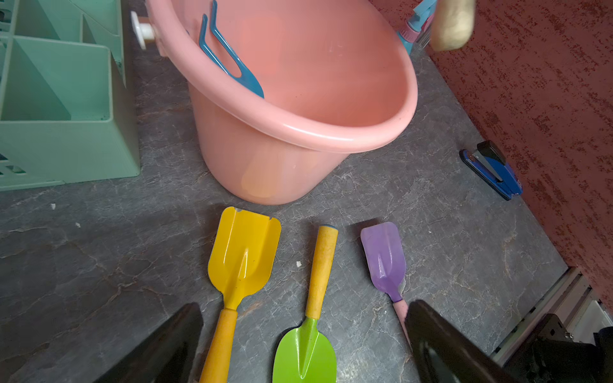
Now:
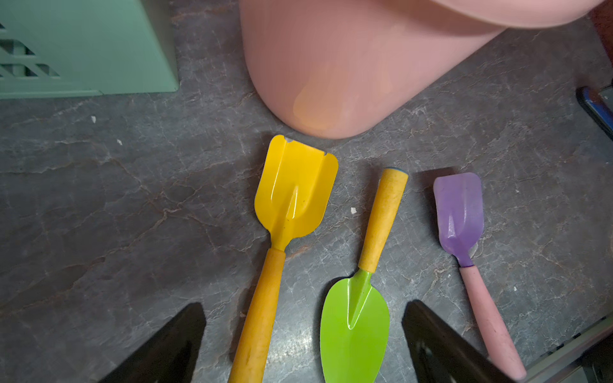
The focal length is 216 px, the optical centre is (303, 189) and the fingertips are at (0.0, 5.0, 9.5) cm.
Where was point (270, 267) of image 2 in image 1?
[222, 328]
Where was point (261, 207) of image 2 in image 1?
[215, 271]
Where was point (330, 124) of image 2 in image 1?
[273, 193]
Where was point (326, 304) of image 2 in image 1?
[277, 357]
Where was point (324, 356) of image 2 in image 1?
out of view
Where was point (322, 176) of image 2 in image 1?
[268, 238]
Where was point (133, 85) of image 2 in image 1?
[96, 174]
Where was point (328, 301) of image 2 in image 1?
[279, 353]
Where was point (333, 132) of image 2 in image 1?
[277, 199]
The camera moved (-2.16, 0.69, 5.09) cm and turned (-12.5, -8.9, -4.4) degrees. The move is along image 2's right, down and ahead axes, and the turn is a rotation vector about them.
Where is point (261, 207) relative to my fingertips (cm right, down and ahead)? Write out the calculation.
In image 1: (215, 271)
Lens distortion: small
Corrected for the turn = (215, 271) rotated by (12.5, 8.9, 4.4) degrees = (252, 213)
Parallax in x = 252 - 261 = -9 px, too small to triangulate
Depth: about 20.5 cm
Right of the camera: about -4.0 cm
Down from the camera: about 1.5 cm
Offset = (right, down, depth) - fingertips = (-4.0, 1.5, 20.5) - (0.0, 5.0, 9.5) = (-4.0, -3.5, 11.0) cm
Between the fingers? no
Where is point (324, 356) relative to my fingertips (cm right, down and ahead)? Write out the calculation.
In image 1: out of view, so can't triangulate
Depth: about 19.2 cm
Right of the camera: about 1.8 cm
Down from the camera: about 13.9 cm
Offset = (right, down, depth) - fingertips = (1.8, 13.9, 19.2) - (0.0, 5.0, 9.5) = (1.8, 8.9, 9.7) cm
Between the fingers? no
